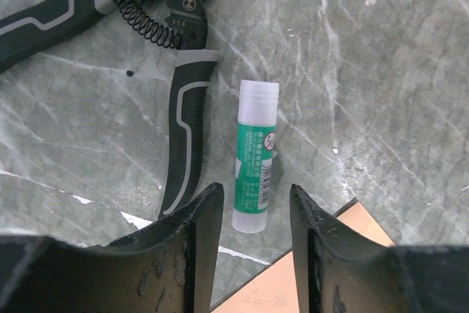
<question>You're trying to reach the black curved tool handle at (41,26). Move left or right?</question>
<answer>That's left.</answer>
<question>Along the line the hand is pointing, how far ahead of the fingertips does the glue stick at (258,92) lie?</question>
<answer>Approximately 2.9 cm.</answer>
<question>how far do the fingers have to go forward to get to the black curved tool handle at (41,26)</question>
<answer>Approximately 5.1 cm.</answer>
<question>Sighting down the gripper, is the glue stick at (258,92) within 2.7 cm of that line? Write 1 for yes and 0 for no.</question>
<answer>0</answer>
